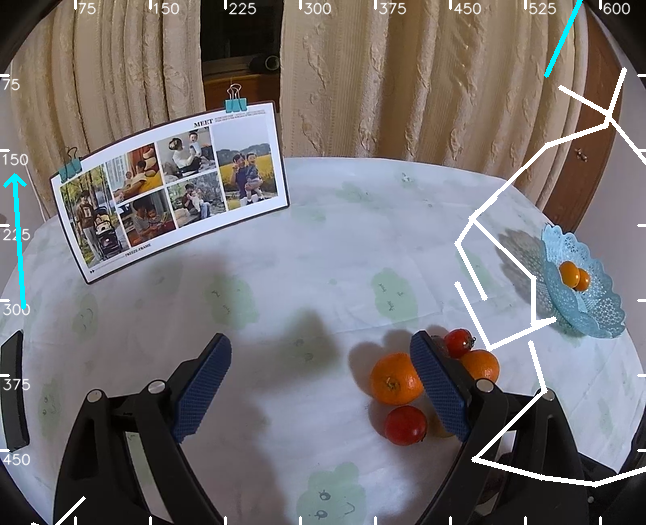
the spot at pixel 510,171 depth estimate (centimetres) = 69.3
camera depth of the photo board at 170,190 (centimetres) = 23.4
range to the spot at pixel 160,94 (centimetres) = 35.0
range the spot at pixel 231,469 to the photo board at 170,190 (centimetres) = 27.4
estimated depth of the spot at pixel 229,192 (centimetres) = 27.5
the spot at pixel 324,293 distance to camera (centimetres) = 22.9
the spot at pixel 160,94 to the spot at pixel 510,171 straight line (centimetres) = 112.7
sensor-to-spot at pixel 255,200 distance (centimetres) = 29.7
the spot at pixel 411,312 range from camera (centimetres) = 21.8
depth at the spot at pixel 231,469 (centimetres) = 11.6
